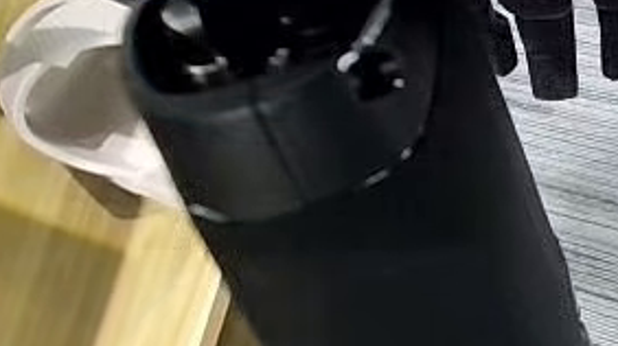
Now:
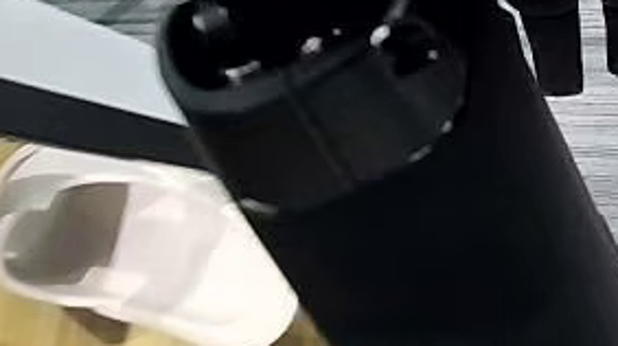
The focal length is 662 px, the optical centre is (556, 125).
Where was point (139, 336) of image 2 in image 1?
[154, 213]
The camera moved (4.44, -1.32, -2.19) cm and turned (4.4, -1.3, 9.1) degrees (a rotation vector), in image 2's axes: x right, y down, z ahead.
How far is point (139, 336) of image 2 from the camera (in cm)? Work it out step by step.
Same point in image 1: (154, 213)
Lens distortion: small
With the camera's turn undone = (154, 213) rotated by (-4.4, 1.3, -9.1) degrees = (191, 326)
Parallax in x = 191 - 139 = 52 px
Pixels from centre = 191 - 556 = -365 px
Depth = (focal length * move right - pixels from centre * move ahead) / parallax = (662 * 4.44 - (-365) * (-2.19)) / 52 = (2939.28 - 799.35) / 52 = 2139.93 / 52 = 41.2 cm
